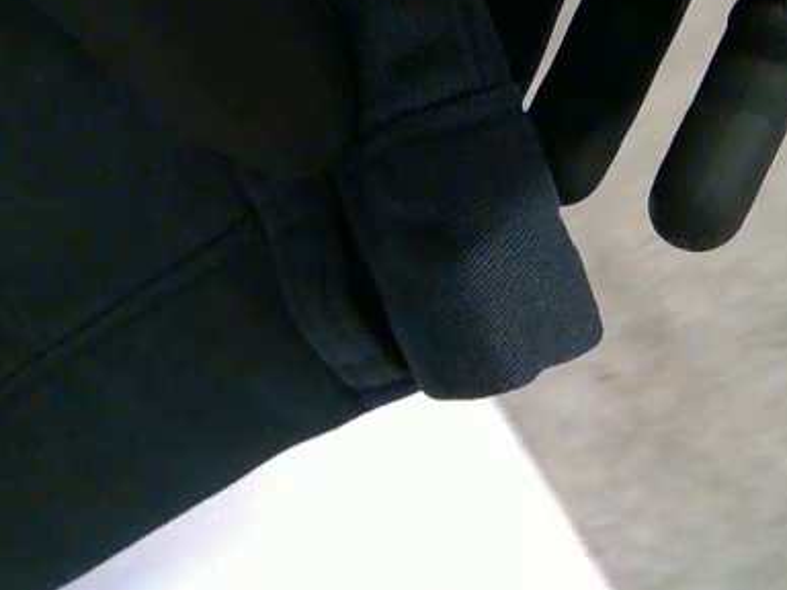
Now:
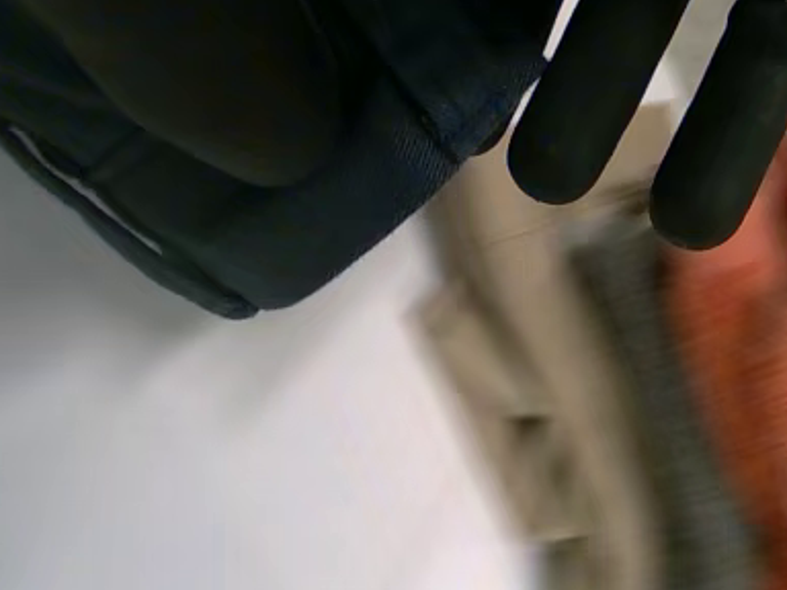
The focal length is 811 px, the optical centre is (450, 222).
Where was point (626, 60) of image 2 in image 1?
moved
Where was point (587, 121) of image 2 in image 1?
moved
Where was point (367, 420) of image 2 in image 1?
out of view
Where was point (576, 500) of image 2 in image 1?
out of view
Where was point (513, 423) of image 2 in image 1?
out of view
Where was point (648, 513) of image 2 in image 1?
out of view
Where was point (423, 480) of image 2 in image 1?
out of view
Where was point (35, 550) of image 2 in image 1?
out of view
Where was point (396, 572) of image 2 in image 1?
out of view
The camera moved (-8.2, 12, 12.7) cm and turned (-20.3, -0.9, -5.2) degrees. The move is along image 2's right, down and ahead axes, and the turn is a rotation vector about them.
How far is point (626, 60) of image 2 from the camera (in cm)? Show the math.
Match in image 1: it moved, so can't triangulate
Depth ≈ 12.7 cm
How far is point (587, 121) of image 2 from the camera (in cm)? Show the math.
Match in image 1: it moved, so can't triangulate
Depth ≈ 12.7 cm
